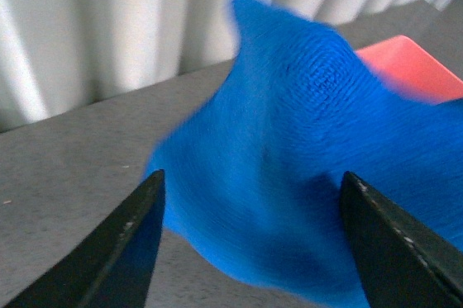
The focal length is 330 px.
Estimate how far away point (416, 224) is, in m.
0.076
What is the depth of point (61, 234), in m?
0.366
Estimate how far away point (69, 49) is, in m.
0.418
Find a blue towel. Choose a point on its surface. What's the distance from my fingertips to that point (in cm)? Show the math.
Where the fingertips would meet: at (247, 184), depth ~ 10.2 cm
Blue towel: at (299, 116), depth ~ 10.4 cm
Forward = object depth - fingertip depth = 10.4 - 10.2 = 0.2 cm
Right of the fingertips ~ 1.7 cm
Down from the fingertips ~ -2.1 cm
Total distance = sqrt(forward**2 + right**2 + down**2) = sqrt(0.2**2 + 1.7**2 + (-2.1)**2) = 2.7 cm
